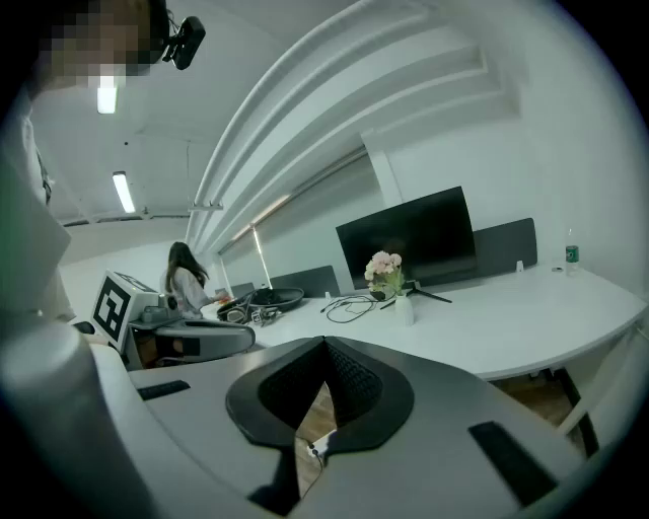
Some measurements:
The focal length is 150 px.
- Checking: how far is the point at (440, 321) from the flowers at (384, 271)? (Unit: centimeters) Digits only.
= 28.0
- i need the depth for the point at (440, 321)
(Unit: centimeters) Digits only.
= 44.9
- Which is nearer in depth, the point at (437, 230) or the point at (231, 219)?
= point at (437, 230)
